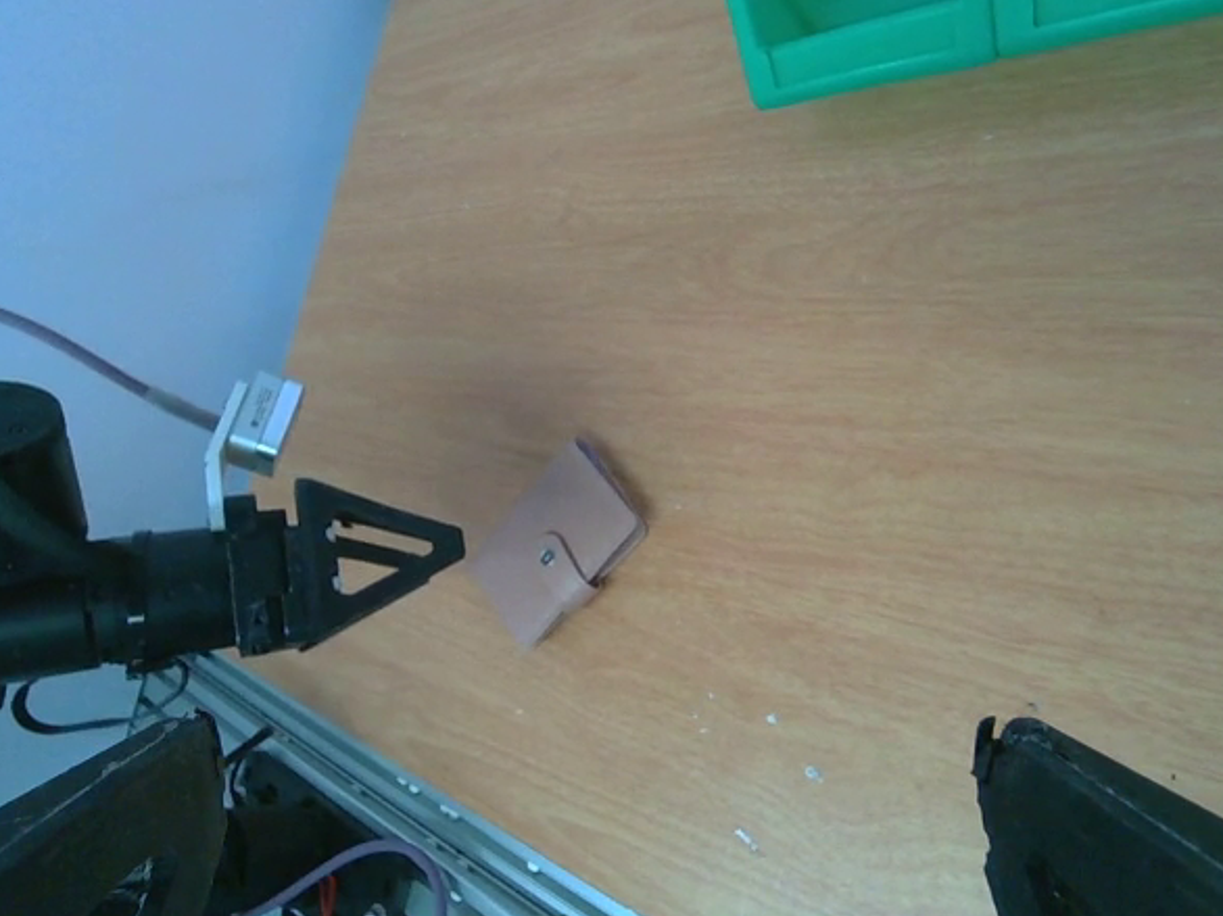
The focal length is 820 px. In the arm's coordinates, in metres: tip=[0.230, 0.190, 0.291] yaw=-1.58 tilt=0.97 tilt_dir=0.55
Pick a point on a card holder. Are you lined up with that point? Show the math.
Card holder: at (568, 533)
Going straight down, the gripper lands at: (1063, 748)
Offset right in the picture ≈ -0.233 m
Offset up in the picture ≈ 0.116 m
Picture right, in the arm's axes = (cos(yaw), sin(yaw)) = (cos(-1.58), sin(-1.58)) = (-0.009, -1.000)
Picture up, in the arm's axes = (-sin(yaw), cos(yaw)) = (1.000, -0.009)
Move = offset right * picture right + offset up * picture up = -0.233 * (-0.009, -1.000) + 0.116 * (1.000, -0.009) = (0.118, 0.232) m
New position = tip + move = (0.230, 0.190) + (0.118, 0.232) = (0.348, 0.422) m
Distance to move = sqrt(0.118^2 + 0.232^2) = 0.260 m
Lined up (within 0.02 m)? 0.260 >= 0.02, so no
